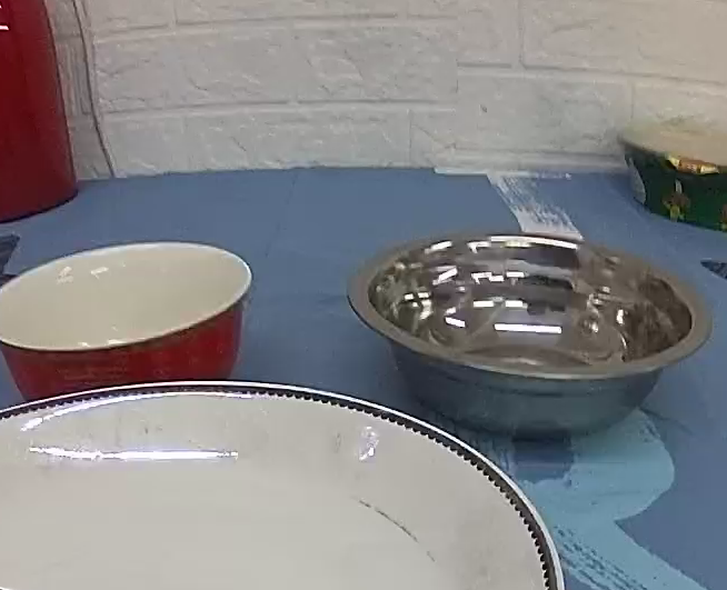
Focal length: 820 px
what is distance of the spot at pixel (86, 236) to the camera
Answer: Depth: 56.8 cm.
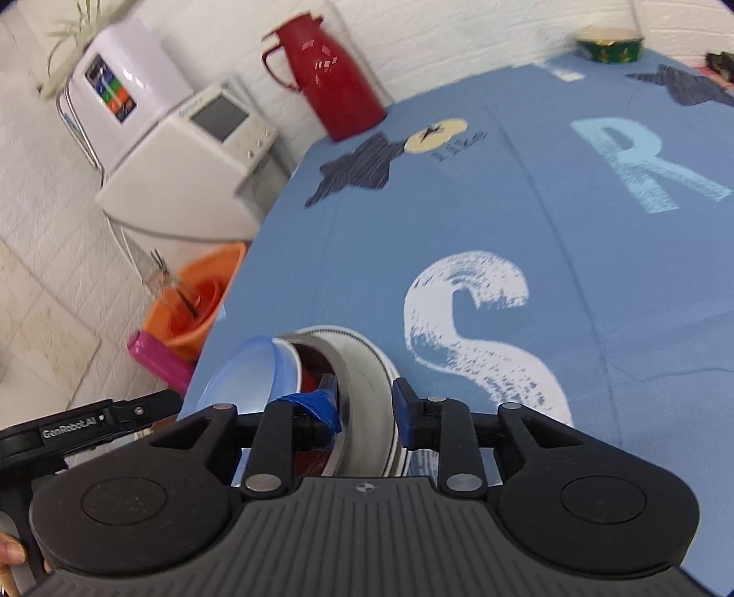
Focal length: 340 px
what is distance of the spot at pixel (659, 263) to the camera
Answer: Depth: 18.3 cm.
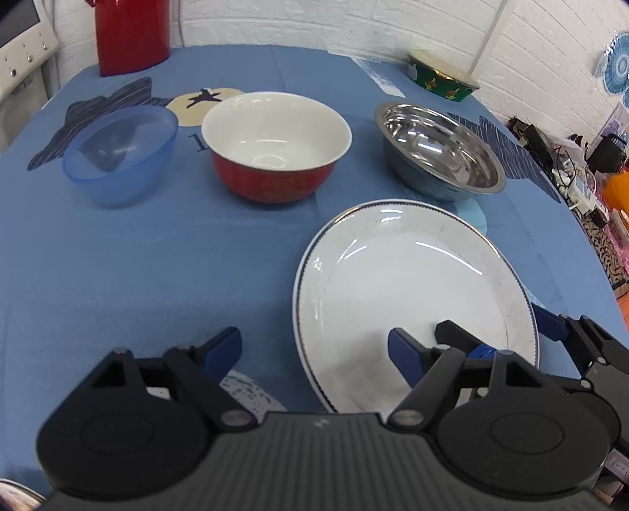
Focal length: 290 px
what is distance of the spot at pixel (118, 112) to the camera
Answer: Depth: 18.6 cm.
